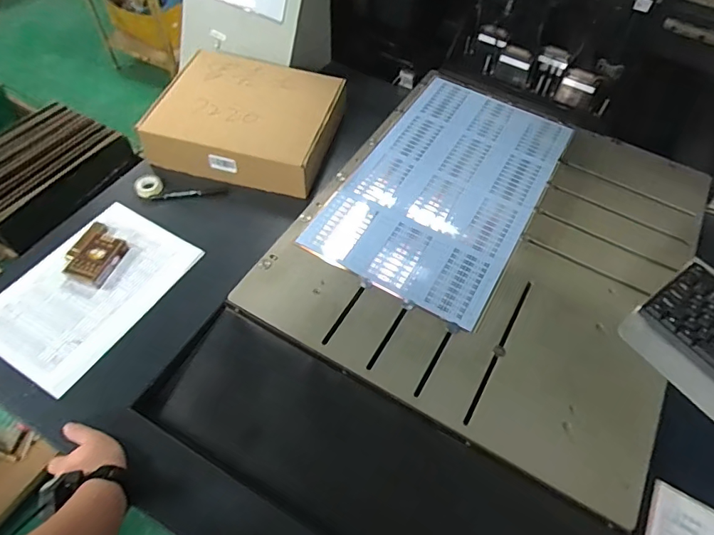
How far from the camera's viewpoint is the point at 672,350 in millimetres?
609

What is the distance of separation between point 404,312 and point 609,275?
37.0 cm

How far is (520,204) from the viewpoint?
2.952ft

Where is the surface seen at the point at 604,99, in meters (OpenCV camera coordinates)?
(0.526, -0.355, 0.989)

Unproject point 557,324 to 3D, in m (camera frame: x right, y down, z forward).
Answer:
(0.321, 0.092, 0.749)

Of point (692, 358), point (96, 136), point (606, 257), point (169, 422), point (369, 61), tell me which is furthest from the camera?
point (96, 136)

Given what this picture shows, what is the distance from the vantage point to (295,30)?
3.275ft

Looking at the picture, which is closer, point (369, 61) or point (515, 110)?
point (515, 110)

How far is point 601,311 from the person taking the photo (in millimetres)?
763

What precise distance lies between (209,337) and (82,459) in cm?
22.4

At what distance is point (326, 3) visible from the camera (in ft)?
3.359

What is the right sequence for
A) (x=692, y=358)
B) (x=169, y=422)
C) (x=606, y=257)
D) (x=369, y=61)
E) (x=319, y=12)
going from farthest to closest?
(x=369, y=61)
(x=319, y=12)
(x=606, y=257)
(x=169, y=422)
(x=692, y=358)

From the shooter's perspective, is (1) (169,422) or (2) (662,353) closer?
(2) (662,353)

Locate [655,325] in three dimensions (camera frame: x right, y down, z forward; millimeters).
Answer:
(402, 78, 625)

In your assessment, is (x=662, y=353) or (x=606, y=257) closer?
(x=662, y=353)

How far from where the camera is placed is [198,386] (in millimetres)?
730

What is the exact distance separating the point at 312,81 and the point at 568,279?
624 mm

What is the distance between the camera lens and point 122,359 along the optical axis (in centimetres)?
72.4

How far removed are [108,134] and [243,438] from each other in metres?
1.502

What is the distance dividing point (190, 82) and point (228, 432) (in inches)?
26.55

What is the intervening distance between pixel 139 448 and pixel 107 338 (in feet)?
0.572

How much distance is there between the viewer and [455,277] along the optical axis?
2.622 feet

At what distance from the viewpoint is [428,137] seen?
99.6cm
